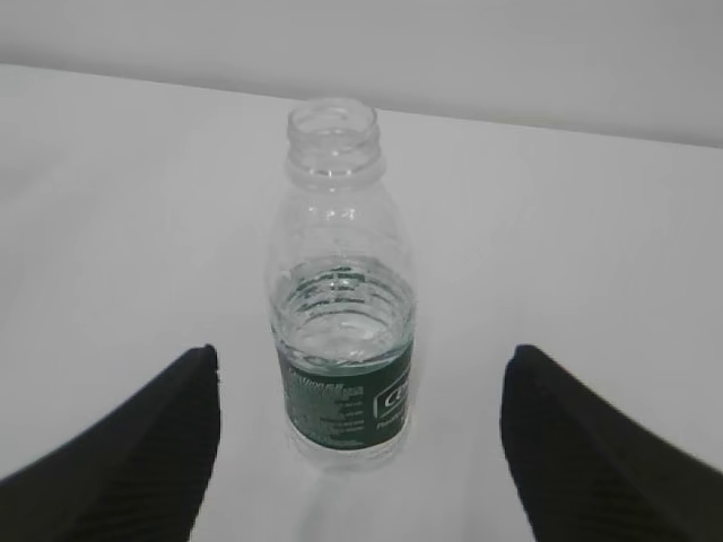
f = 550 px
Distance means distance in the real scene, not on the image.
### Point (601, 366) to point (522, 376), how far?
23.1cm.

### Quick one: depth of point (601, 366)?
31.0cm.

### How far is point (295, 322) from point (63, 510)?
14.3cm.

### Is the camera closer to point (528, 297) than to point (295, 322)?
No.

